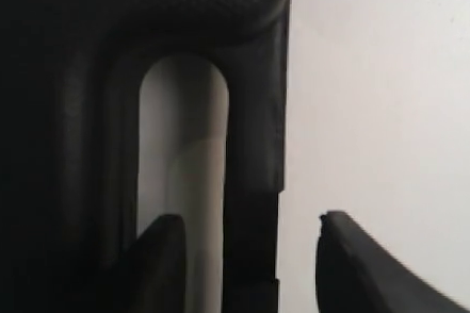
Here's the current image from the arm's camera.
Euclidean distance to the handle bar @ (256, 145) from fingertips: 1.3 in
